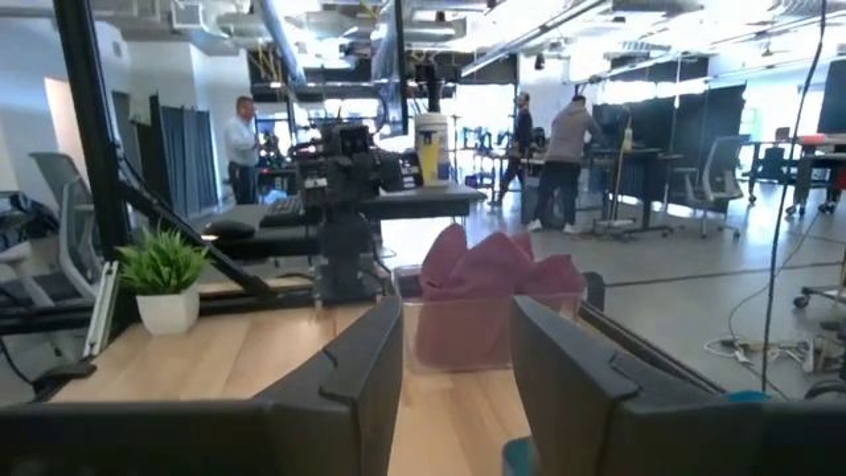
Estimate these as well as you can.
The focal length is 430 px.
**Question:** How far do I shift left or right to line up with the red hat at (496, 280)? [millimetres] No need to be exact. Leave out the unit. Positive means left.
**Answer:** -80

**Question:** How much farther forward along the approach axis is the red hat at (496, 280) than the fingertips? [millimetres] No need to be exact. Leave out the unit.
**Answer:** 371

